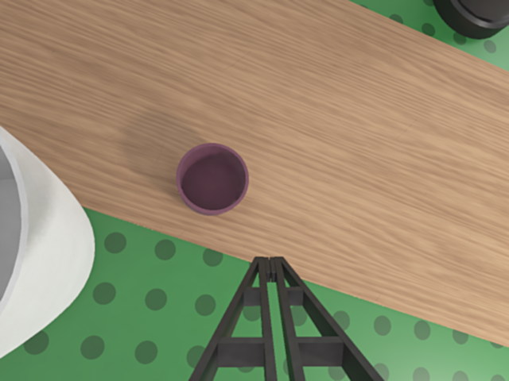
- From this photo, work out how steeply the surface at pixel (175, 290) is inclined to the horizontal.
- 0 deg
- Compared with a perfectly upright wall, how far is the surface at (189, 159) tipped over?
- 5 deg
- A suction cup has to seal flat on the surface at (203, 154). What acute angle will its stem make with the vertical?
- 85 deg
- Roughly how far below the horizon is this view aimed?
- 74 deg
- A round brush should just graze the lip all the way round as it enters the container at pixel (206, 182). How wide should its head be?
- 5 centimeters
